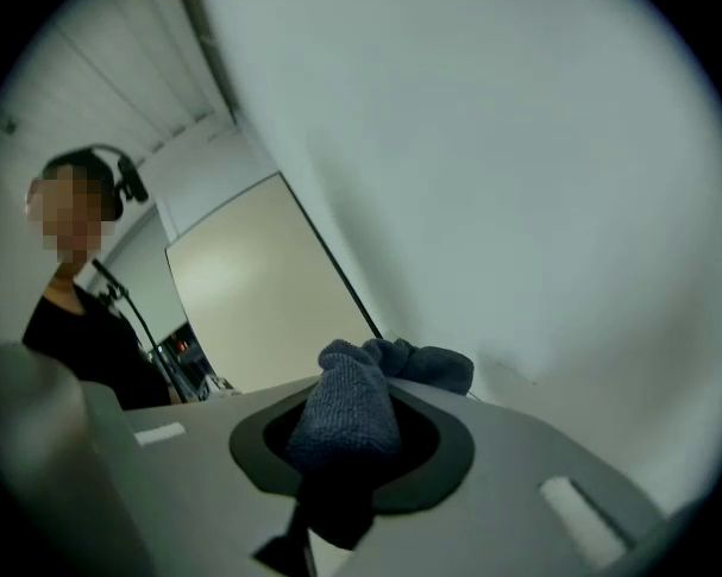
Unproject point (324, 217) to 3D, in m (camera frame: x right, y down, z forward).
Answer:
(-0.132, -0.257, 0.612)

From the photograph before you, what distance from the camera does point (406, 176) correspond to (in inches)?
6.88

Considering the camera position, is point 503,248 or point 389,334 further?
point 389,334

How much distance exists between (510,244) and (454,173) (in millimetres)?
73

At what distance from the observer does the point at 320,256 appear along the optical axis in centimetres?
91.0

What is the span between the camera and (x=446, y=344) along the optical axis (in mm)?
338

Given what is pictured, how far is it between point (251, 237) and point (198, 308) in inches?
20.59

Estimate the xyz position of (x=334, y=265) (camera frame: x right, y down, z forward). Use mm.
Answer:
(-135, -117, 915)

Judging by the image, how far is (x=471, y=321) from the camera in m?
0.23

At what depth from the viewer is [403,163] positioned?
164 millimetres

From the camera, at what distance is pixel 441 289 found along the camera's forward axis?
0.826 feet

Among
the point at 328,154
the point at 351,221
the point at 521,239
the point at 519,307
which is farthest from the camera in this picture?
the point at 351,221

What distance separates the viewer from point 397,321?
0.55m

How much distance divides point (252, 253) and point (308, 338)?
54.3 cm

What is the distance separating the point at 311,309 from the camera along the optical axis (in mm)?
891

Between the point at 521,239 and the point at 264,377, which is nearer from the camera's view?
the point at 521,239

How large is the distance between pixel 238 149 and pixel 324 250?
1.36m

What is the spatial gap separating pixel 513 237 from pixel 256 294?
100.5 centimetres

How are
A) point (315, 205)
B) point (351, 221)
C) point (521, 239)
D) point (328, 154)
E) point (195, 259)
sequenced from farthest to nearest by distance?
point (195, 259) > point (315, 205) > point (351, 221) > point (328, 154) > point (521, 239)

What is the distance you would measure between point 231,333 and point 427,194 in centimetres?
107.3

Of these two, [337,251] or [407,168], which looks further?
[337,251]

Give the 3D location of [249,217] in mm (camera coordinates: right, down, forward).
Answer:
(-632, -403, 875)

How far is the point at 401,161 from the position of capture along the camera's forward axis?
16.4 centimetres
